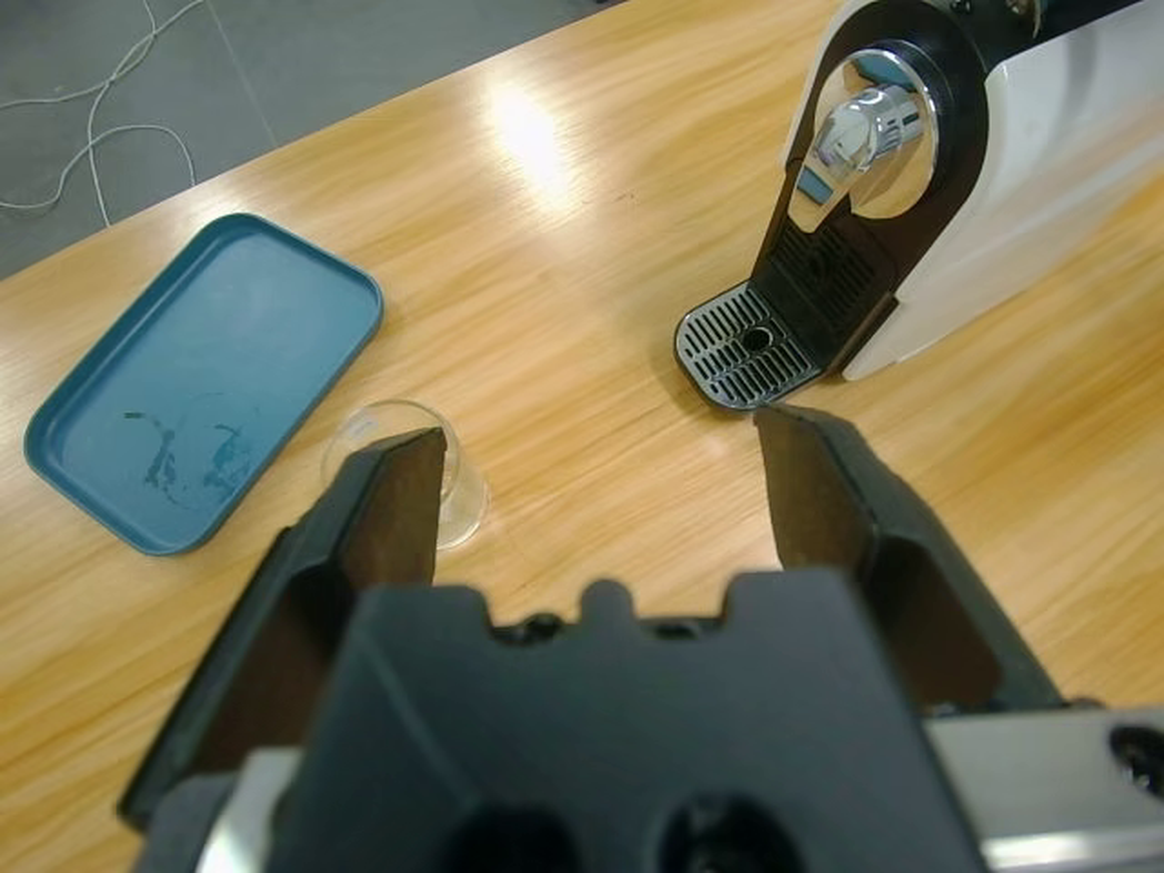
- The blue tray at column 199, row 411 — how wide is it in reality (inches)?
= 9.6
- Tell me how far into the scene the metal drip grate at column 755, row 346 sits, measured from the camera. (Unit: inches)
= 14.2
